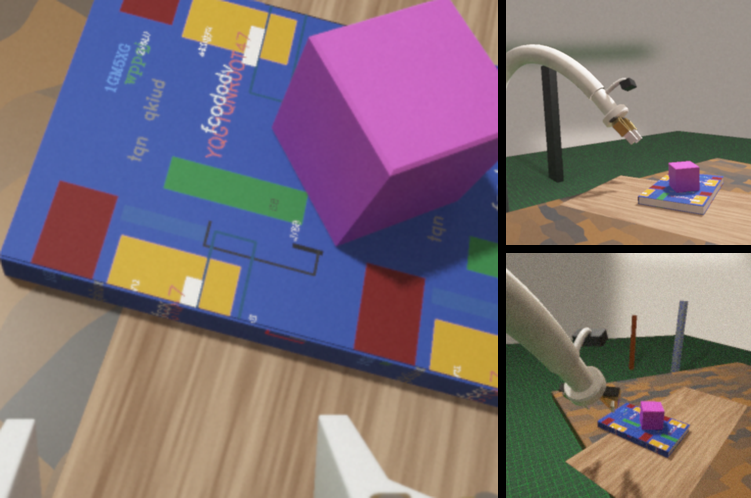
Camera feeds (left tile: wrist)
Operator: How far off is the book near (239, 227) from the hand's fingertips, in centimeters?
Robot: 15.1 cm.
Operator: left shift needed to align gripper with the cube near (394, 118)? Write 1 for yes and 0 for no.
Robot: 0
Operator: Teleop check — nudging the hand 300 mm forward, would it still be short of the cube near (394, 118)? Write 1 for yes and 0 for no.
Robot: 0
